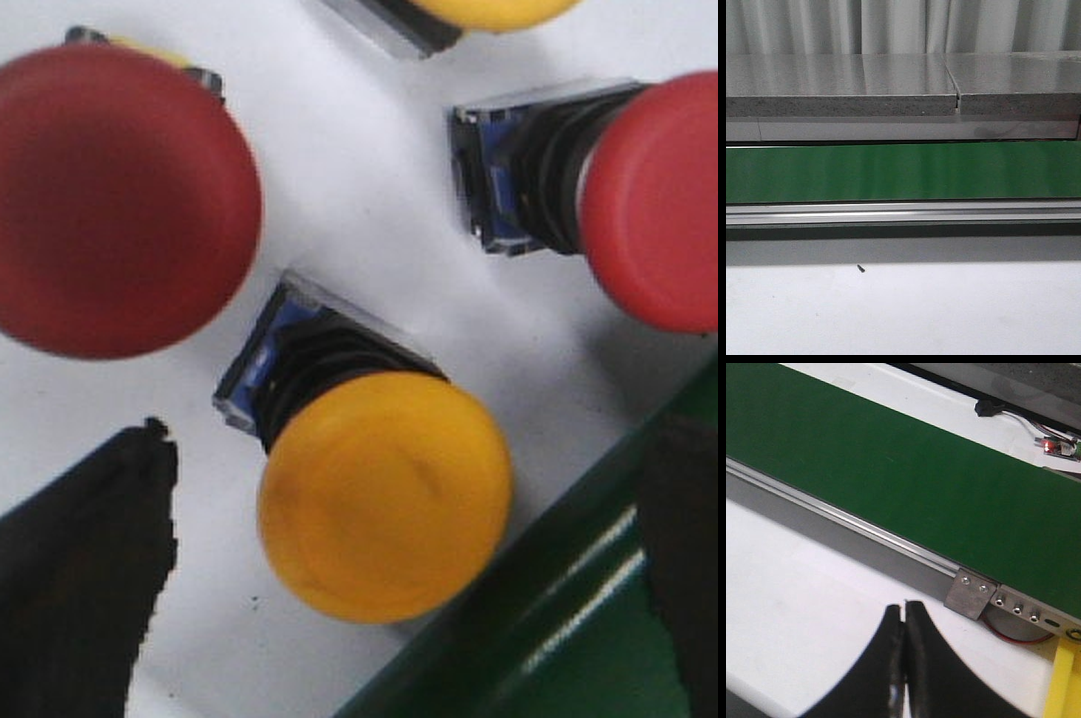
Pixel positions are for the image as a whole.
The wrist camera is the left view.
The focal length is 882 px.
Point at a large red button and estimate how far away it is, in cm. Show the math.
Location: (94, 201)
Opposite edges: (44, 349), (143, 53)
Apparent size = √((143 − 44)² + (349 − 53)²) = 312 px
Physical size ≈ 3.8 cm
Distance = focal length × physical size / apparent size = 882 × 3.8 / 312 = 10.7 cm
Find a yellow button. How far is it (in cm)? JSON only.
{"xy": [381, 496], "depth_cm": 12.8}
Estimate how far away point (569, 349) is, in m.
0.215
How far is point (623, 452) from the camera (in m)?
0.156
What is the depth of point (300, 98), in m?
0.185
